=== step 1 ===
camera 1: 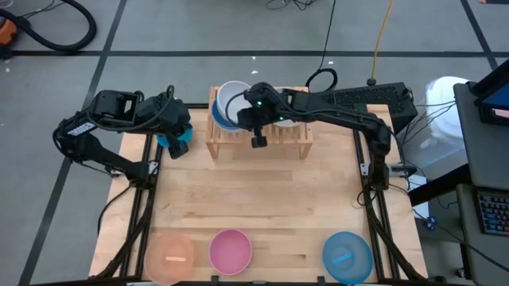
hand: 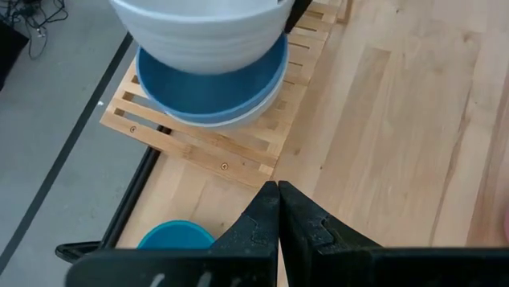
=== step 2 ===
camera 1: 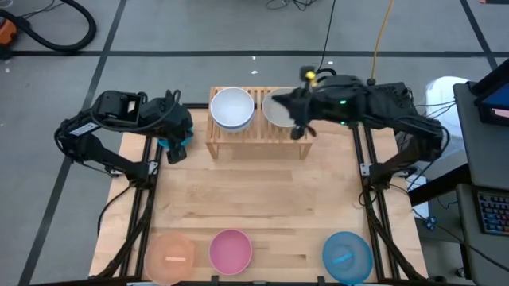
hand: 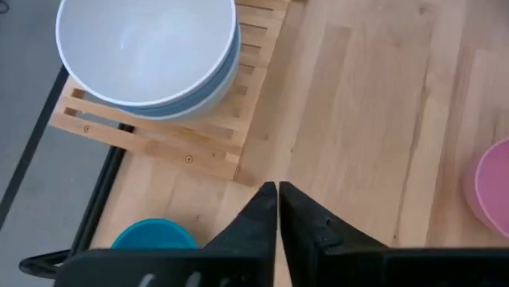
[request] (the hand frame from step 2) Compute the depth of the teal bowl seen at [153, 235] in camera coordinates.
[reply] About 41.2 centimeters
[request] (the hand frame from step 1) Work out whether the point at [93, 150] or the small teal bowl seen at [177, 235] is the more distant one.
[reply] The point at [93, 150]
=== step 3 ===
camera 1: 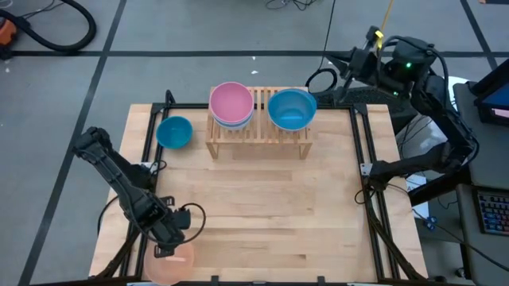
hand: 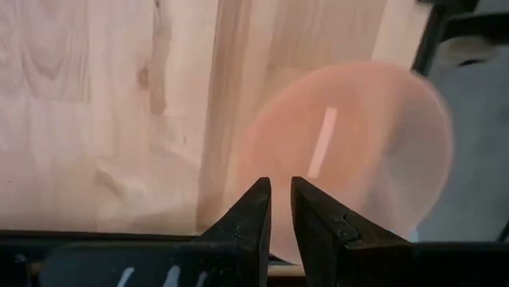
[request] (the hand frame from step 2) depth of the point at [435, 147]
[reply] About 42.3 centimeters
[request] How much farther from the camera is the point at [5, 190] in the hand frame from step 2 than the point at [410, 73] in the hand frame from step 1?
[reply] 99.9 centimeters
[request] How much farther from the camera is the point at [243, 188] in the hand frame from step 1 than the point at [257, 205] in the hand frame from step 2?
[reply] 39.1 centimeters
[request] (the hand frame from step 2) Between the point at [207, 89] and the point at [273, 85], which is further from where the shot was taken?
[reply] The point at [273, 85]
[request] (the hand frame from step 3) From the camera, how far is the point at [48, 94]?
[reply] About 20.6 centimeters
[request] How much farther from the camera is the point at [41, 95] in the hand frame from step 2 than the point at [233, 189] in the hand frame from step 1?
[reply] 109.5 centimeters
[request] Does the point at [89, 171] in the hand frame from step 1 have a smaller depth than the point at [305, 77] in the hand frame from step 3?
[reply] No
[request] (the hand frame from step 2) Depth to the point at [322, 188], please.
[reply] About 43.3 centimeters
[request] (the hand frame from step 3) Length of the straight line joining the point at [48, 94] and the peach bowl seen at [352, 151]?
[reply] About 27.3 centimeters
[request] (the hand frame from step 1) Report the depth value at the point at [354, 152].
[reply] About 44.9 centimeters
